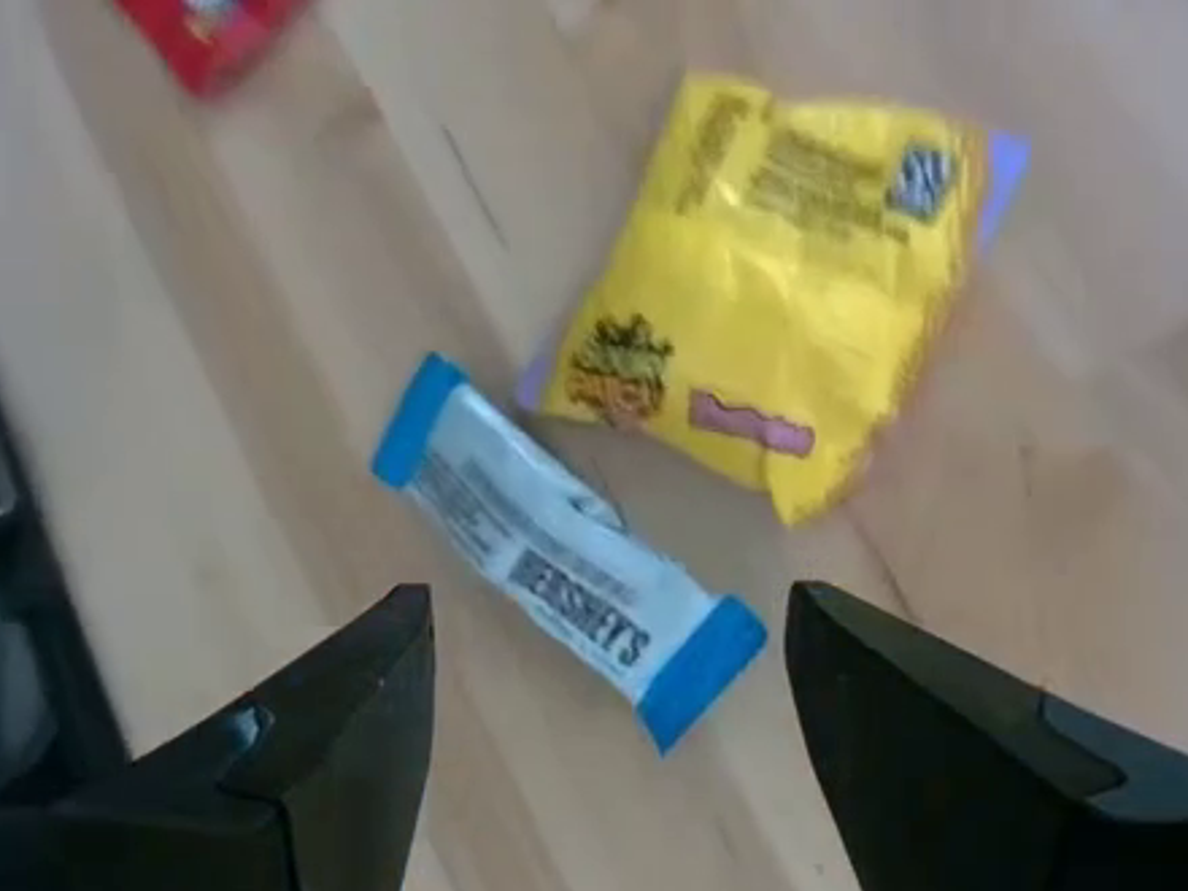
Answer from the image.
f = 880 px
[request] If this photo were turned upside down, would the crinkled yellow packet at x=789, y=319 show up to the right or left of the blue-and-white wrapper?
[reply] left
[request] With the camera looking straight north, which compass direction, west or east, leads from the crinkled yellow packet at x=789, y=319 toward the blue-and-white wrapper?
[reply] west
